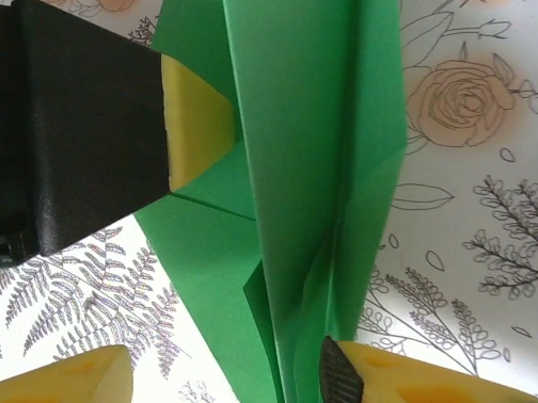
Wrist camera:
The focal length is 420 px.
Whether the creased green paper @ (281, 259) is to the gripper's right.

Yes

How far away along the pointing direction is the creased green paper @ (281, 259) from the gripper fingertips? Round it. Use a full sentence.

Measured along the approach axis, the fingertips are short of the creased green paper @ (281, 259) by 1 in.

